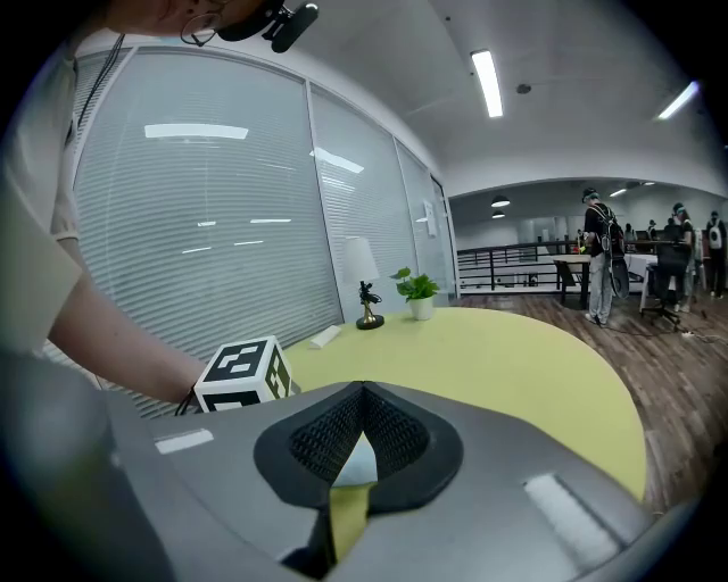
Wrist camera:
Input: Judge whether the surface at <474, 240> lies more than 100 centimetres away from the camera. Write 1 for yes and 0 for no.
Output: 1
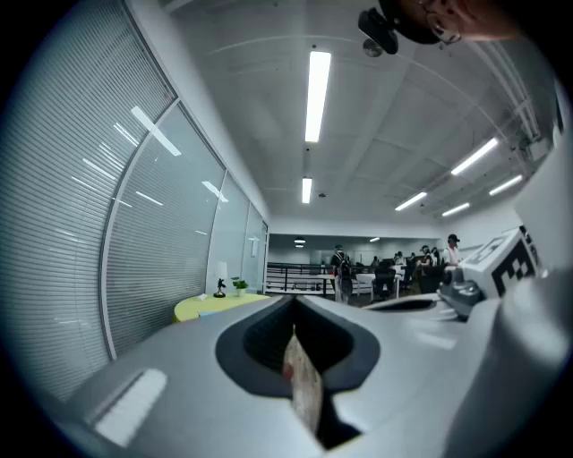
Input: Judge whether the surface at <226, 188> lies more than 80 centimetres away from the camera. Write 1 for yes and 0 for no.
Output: 1
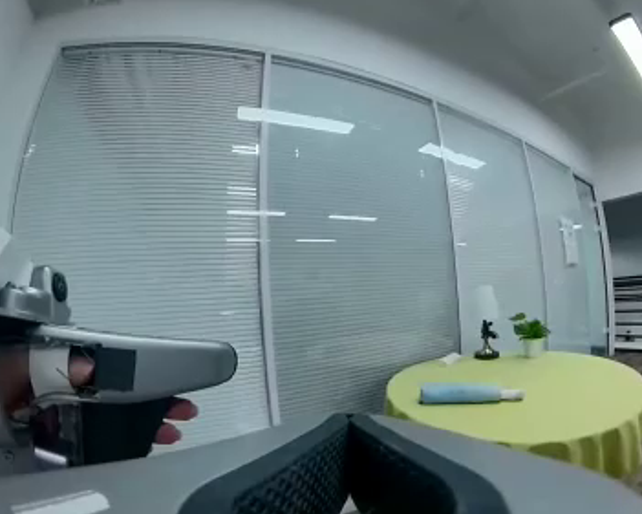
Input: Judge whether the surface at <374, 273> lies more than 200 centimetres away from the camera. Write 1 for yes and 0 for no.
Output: 0
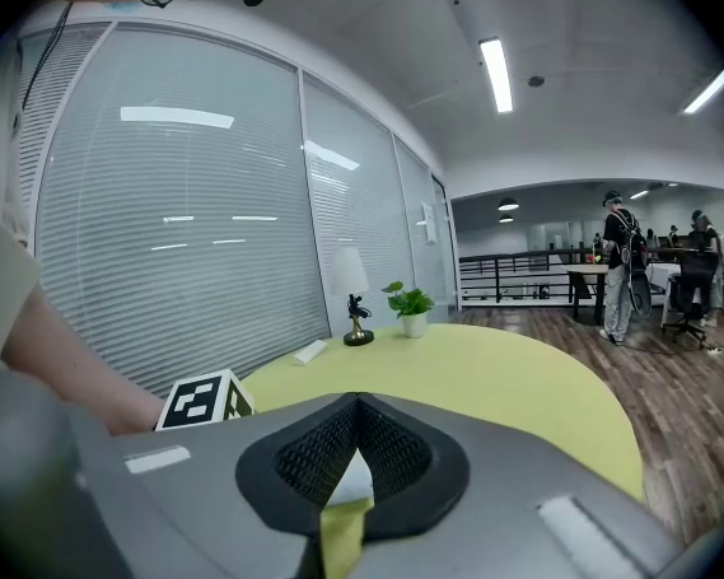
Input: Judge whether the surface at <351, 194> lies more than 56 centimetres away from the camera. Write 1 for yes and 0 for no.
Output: 1
